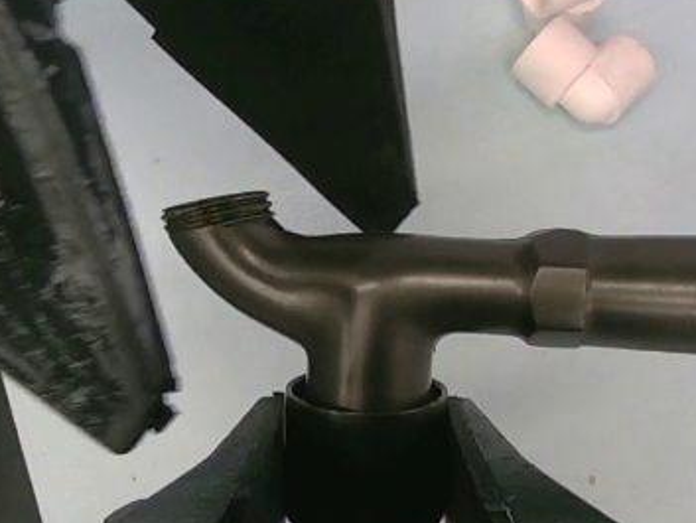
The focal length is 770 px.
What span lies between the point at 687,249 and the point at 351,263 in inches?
2.13

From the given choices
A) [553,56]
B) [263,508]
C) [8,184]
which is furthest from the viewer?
[553,56]

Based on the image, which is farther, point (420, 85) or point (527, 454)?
point (420, 85)

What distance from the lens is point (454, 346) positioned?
37.3 cm

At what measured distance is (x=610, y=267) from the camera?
0.396 feet

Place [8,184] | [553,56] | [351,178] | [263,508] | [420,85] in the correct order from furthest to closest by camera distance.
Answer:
[420,85], [553,56], [351,178], [263,508], [8,184]

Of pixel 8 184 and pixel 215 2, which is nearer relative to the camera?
pixel 8 184

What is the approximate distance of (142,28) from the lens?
1.338 ft

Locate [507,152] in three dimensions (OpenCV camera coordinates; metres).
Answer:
(0.083, -0.056, 0.403)

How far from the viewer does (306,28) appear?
0.498 feet

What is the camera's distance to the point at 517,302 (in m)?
0.124

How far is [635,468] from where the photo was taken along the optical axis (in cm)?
36.2

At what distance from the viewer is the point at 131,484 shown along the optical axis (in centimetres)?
34.5

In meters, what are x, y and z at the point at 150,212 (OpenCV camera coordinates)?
(-0.095, -0.023, 0.381)

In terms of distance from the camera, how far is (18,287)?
0.086 meters

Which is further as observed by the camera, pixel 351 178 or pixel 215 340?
pixel 215 340

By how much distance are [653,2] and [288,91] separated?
1.146 ft

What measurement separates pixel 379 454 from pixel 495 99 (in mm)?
317

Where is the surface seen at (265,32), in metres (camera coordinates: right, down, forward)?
(-0.016, -0.045, 0.156)

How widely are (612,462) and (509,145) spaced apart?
169mm

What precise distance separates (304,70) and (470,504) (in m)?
0.091

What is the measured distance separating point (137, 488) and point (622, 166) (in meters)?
0.291

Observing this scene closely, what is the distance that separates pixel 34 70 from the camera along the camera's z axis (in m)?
0.079
